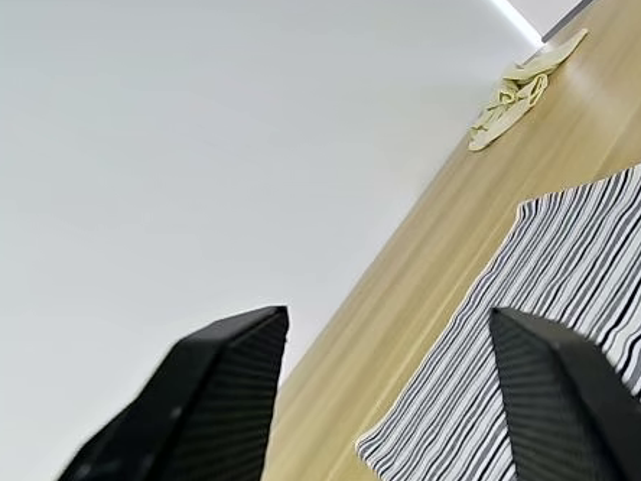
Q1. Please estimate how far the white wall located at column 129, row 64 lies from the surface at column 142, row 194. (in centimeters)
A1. Approximately 20.7 centimeters

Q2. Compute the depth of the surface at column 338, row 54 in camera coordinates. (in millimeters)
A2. Approximately 827 millimeters

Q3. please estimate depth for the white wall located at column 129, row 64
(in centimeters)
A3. Approximately 75.2 centimeters

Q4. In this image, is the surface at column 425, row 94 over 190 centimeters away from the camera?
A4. No

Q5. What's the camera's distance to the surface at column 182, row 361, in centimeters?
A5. Approximately 7.2 centimeters

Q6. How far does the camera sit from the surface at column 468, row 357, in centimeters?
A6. Approximately 33.9 centimeters

